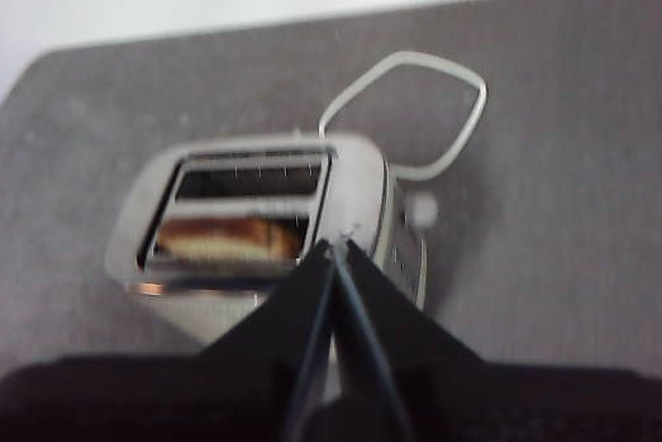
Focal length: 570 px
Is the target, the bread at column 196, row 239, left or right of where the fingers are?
Left
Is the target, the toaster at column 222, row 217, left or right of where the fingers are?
Left
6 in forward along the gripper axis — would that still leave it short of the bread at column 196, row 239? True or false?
True
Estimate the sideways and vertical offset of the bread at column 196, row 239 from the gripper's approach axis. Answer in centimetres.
Left: 12.3 cm, then down: 17.7 cm
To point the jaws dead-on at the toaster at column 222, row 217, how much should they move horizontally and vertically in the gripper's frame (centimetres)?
Left: 10.3 cm, then down: 16.2 cm
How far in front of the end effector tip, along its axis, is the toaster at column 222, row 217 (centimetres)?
30.9 cm
